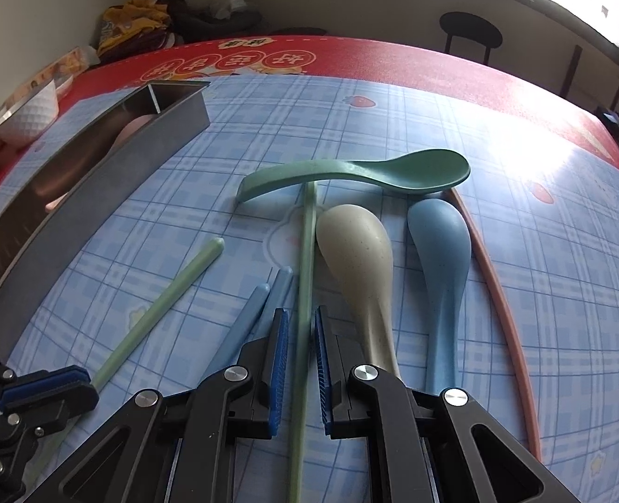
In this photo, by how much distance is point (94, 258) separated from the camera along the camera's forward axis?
5.99 inches

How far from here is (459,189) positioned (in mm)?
175

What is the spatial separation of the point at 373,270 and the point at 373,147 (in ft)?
0.379

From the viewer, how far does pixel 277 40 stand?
38.7cm

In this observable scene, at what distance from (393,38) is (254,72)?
3.028 ft

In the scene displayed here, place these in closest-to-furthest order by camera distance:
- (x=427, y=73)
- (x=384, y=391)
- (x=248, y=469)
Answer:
(x=384, y=391) → (x=248, y=469) → (x=427, y=73)

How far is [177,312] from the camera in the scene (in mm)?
133

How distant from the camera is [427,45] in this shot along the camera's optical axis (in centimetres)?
84.1

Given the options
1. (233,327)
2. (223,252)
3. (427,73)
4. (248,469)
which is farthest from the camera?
(427,73)

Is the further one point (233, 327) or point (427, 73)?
point (427, 73)

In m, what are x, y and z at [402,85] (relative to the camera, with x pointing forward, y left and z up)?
(0.269, -0.104, 0.183)

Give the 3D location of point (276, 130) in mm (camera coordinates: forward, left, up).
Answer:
(216, 26, 97)

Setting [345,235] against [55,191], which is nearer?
[345,235]

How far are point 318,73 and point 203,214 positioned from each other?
230 millimetres

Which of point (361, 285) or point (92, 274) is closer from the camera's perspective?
point (361, 285)

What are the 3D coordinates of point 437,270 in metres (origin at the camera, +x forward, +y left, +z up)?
(0.128, -0.061, -0.009)

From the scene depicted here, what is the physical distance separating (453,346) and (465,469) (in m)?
0.078

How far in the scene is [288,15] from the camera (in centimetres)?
87.1

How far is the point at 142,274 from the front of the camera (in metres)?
0.145

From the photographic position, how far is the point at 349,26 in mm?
873

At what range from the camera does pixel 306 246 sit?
5.89 inches

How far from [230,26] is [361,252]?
3.378ft

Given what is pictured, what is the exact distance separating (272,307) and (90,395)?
0.105 m
